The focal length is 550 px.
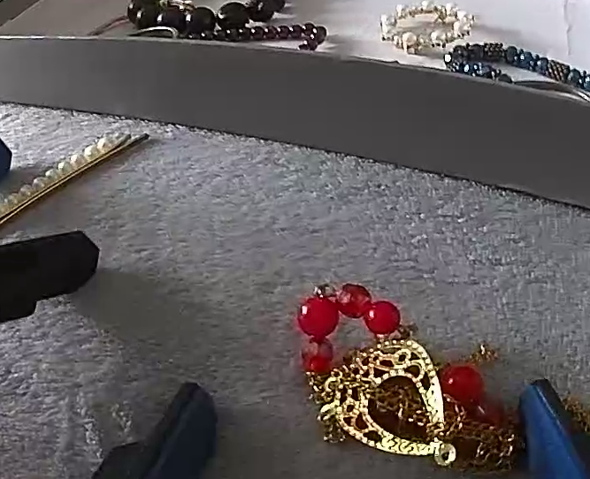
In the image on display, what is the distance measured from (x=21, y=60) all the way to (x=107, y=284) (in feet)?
0.375

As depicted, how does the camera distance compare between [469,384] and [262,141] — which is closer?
[469,384]

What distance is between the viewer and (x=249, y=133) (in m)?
0.179

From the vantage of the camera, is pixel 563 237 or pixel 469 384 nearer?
pixel 469 384

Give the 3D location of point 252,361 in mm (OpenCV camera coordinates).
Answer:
(-10, 28, 125)

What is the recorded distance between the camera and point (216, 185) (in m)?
0.167

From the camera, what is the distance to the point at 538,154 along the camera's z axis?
0.458 feet

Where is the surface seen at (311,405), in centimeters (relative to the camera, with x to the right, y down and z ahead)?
(0.3, 3.6, 11.6)

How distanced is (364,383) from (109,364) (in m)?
0.063

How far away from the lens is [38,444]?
0.113 metres

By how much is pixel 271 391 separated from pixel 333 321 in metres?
0.021

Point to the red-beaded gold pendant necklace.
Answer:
[403,387]

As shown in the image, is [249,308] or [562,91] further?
[562,91]

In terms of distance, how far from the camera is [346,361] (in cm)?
11.7

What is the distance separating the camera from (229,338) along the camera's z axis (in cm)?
13.0

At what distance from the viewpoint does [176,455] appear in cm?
9.1

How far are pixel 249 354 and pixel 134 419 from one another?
31 mm

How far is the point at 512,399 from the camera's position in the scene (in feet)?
0.367
